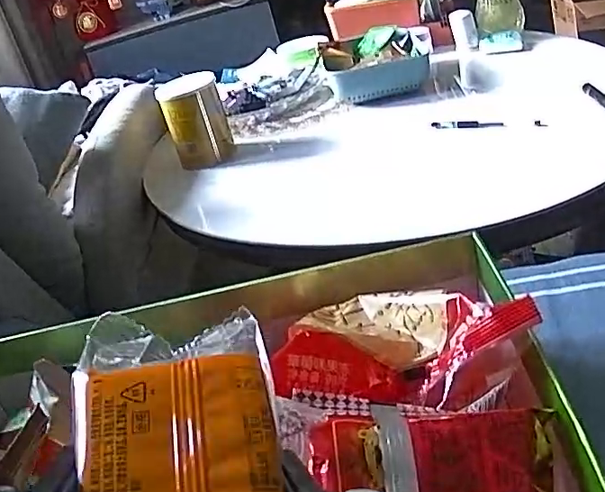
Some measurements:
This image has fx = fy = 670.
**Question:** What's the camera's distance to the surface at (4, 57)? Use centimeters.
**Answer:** It's 196.2 cm away.

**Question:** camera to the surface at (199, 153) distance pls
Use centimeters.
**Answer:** Approximately 87.5 cm.

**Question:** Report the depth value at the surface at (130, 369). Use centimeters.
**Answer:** That's 12.6 cm.

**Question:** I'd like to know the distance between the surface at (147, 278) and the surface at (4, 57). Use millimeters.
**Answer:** Close to 1528 mm.

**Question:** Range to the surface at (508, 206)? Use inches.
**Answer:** Maybe 24.5 in.

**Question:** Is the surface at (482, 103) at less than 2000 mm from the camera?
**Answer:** yes

